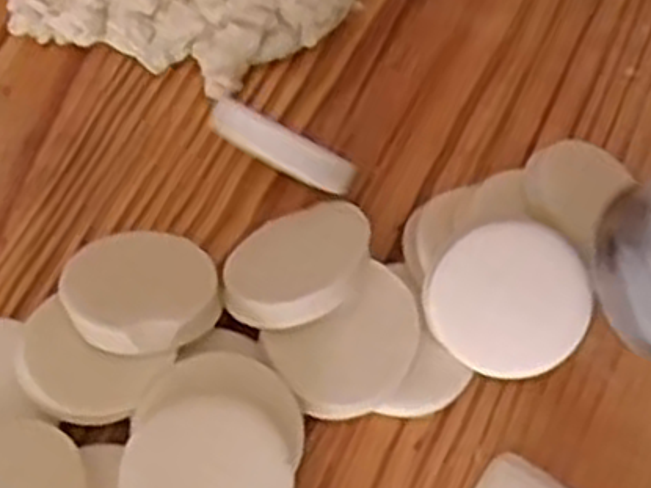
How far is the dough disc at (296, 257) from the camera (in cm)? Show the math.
Opposite edges: (225, 261), (366, 261)
Physical size: about 7.0 cm
Size in the image = 366 - 225 = 141 px
Focal length: about 1140 px
Depth = focal length * physical size / size in the image = 1140 * 7.0 / 141 = 56.6 cm
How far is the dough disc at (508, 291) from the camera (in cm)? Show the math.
Opposite edges: (421, 300), (593, 300)
Physical size: about 8.2 cm
Size in the image = 593 - 421 = 172 px
Depth = focal length * physical size / size in the image = 1140 * 8.2 / 172 = 54.3 cm
